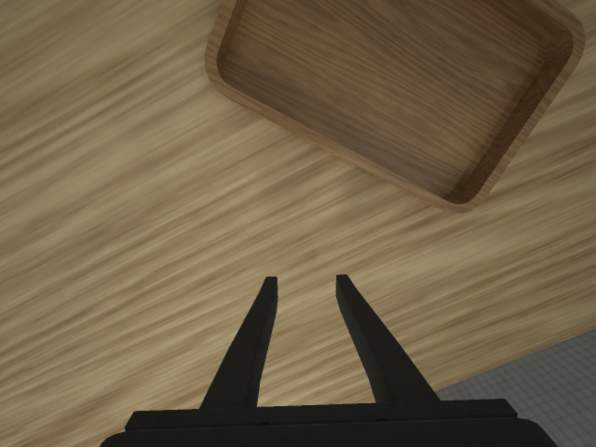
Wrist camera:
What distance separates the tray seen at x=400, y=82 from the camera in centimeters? The range from the camera to the tray seen at x=400, y=82 is 18.1 cm.
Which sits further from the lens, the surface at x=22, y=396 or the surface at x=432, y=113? Between the surface at x=432, y=113 and the surface at x=22, y=396, the greater distance from the camera belongs to the surface at x=22, y=396.
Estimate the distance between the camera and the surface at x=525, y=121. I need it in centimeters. The surface at x=525, y=121 sits 17.4 cm from the camera.
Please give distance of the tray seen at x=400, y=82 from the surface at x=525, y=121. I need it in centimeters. The 3D distance between the tray seen at x=400, y=82 and the surface at x=525, y=121 comes to 8.1 cm.
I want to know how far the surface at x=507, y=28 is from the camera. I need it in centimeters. Looking through the camera, the surface at x=507, y=28 is about 17.4 cm away.
